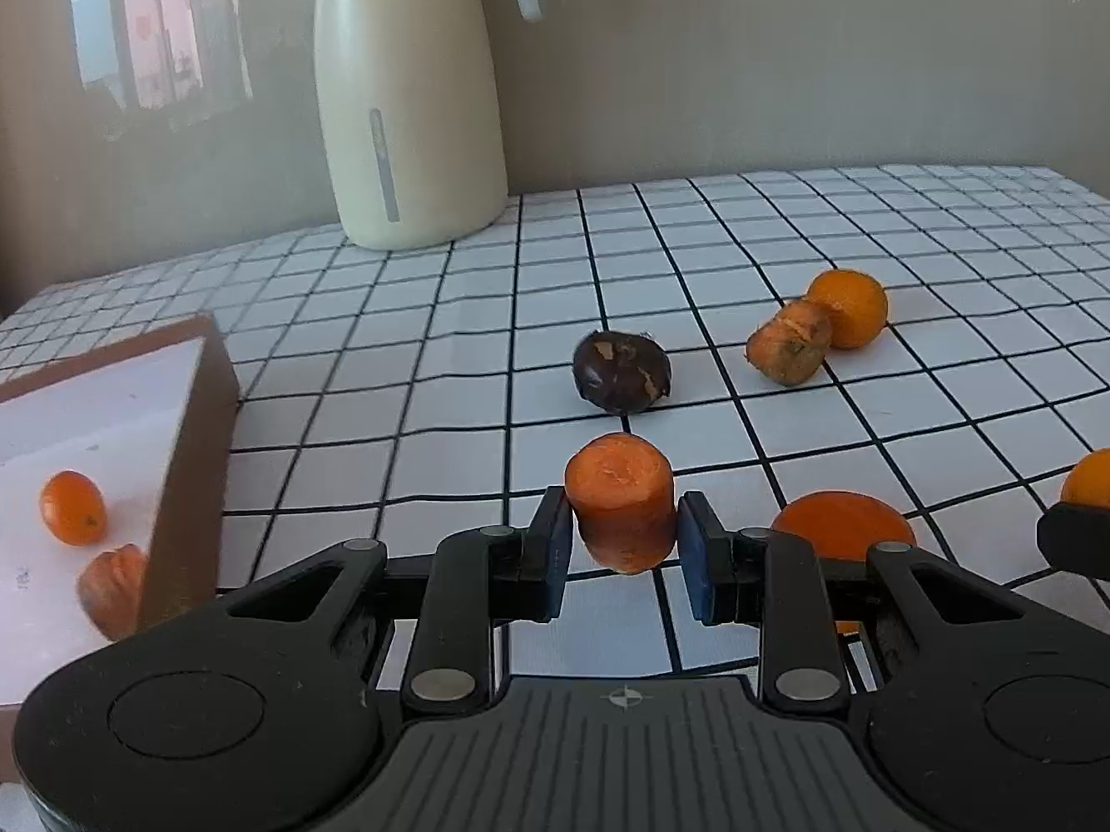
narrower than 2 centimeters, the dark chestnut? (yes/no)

no

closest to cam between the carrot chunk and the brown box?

the carrot chunk

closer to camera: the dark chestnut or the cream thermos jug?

the dark chestnut

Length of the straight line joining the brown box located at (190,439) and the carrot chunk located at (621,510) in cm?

16.9 centimeters

